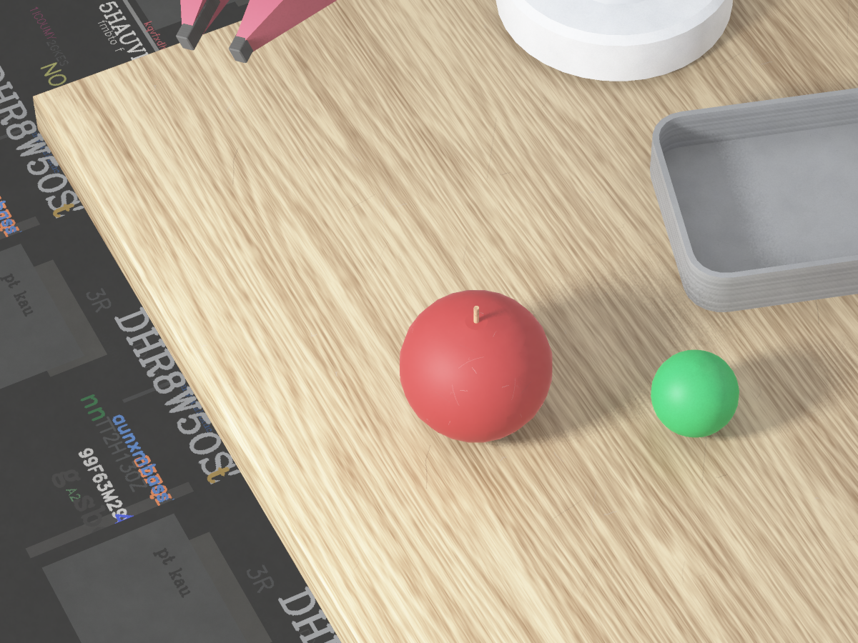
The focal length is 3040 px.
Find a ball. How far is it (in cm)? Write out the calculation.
Pixel: (695, 393)
Edge pixels: (667, 359), (722, 427)
Size in pixels = sqrt((722 - 667)^2 + (427 - 359)^2) = 87 px
True size: about 4.2 cm
Distance = focal length * true size / size in pixels = 3040 * 4.2 / 87 = 146.8 cm
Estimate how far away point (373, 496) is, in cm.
146.6
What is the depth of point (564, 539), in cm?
144.9
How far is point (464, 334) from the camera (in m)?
1.442
